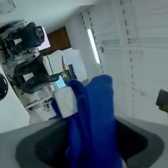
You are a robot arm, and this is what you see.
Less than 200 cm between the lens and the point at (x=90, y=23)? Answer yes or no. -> No.
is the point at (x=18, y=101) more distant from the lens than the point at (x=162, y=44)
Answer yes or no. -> No.
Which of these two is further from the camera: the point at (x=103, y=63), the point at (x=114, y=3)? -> The point at (x=103, y=63).
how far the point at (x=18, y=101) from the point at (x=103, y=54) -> 325 cm.
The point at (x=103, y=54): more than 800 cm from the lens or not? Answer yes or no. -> No.
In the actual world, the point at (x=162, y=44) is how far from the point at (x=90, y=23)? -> 258 cm.
